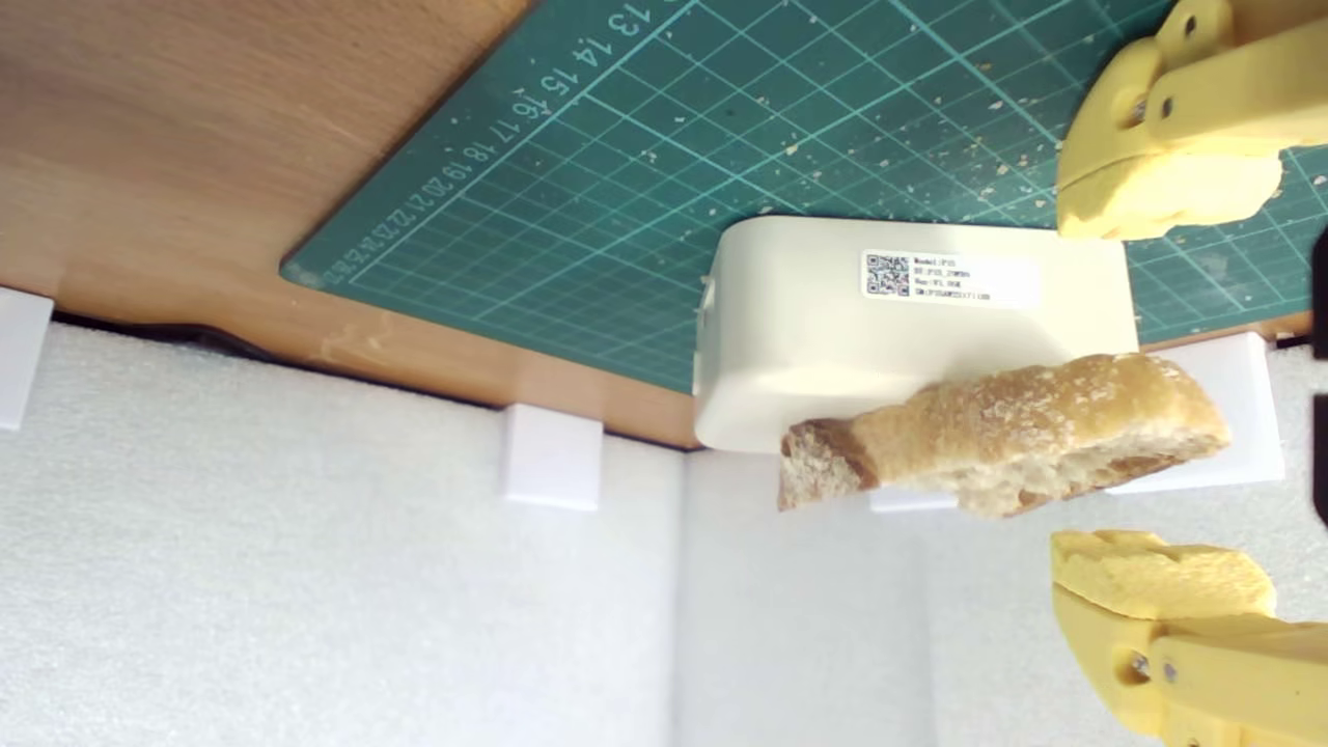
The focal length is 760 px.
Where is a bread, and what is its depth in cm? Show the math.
Location: (1001, 436)
Edge pixels: (780, 482), (1215, 407)
Span in the image = sqrt((1215 - 780)^2 + (482 - 407)^2) = 441 px
Physical span ≈ 13.6 cm
Depth = focal length * physical span / span in the image = 760 * 13.6 / 441 = 23.4 cm
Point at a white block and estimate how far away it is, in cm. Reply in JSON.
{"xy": [831, 331], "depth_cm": 24.9}
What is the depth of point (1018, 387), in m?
0.219
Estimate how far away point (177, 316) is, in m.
0.401
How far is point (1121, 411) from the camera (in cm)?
19.9
